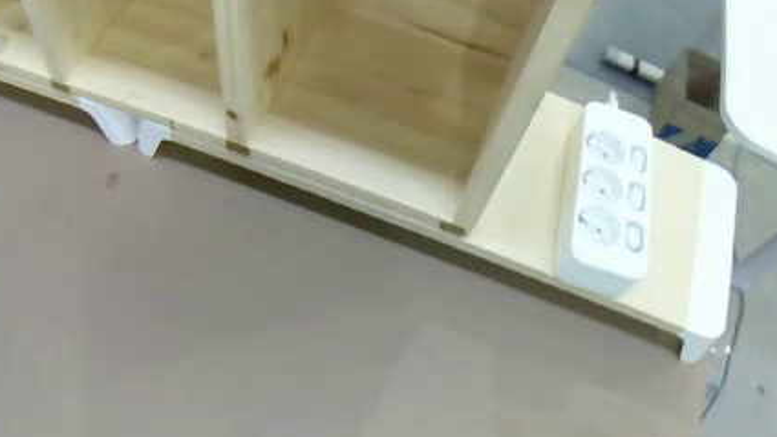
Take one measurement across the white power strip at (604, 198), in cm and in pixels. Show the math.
True size ≈ 7.7 cm
Opposite edges: (562, 197), (650, 201)
Apparent size = √((650 − 562)² + (201 − 197)²) = 88 px
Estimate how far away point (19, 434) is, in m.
0.451
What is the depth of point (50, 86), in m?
0.511
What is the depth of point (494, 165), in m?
0.446
